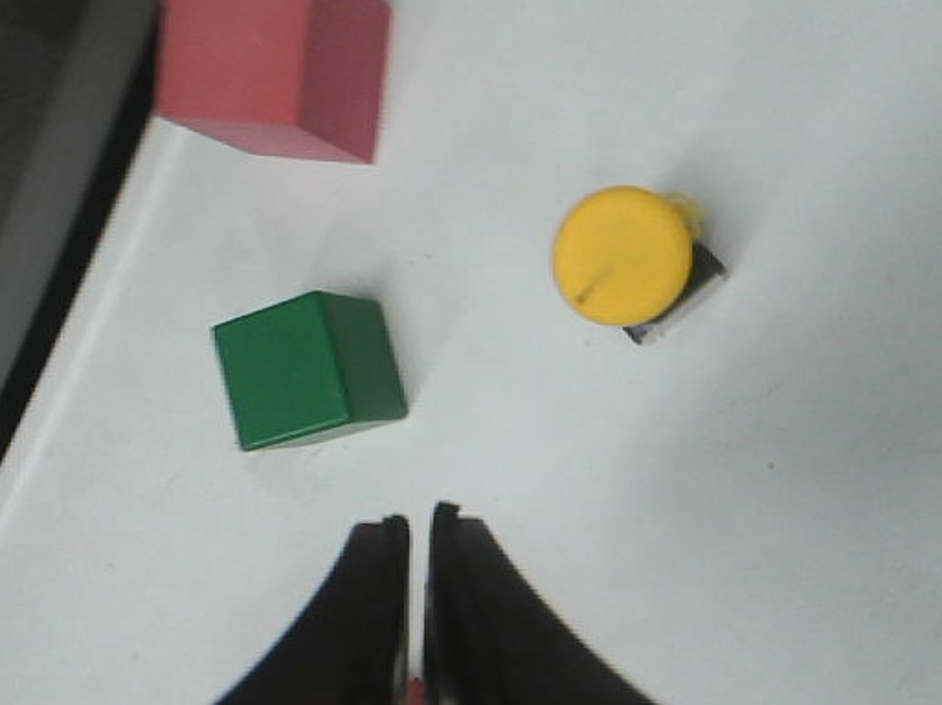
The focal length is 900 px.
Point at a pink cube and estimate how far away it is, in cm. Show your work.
Position in the image: (272, 55)
Edges: (160, 50), (383, 71)
Span in the image = sqrt((383 - 160)**2 + (71 - 50)**2) = 224 px
Actual span ~ 8.3 cm
Distance from the camera = focal length * actual span / span in the image = 900 * 8.3 / 224 = 33.3 cm
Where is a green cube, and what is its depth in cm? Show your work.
Position in the image: (309, 368)
Edges: (227, 388), (389, 347)
Span in the image = sqrt((389 - 227)**2 + (388 - 347)**2) = 167 px
Actual span ~ 6.3 cm
Distance from the camera = focal length * actual span / span in the image = 900 * 6.3 / 167 = 34.0 cm
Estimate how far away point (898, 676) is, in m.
0.28
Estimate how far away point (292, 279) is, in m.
0.38
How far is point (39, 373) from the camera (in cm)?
43.4
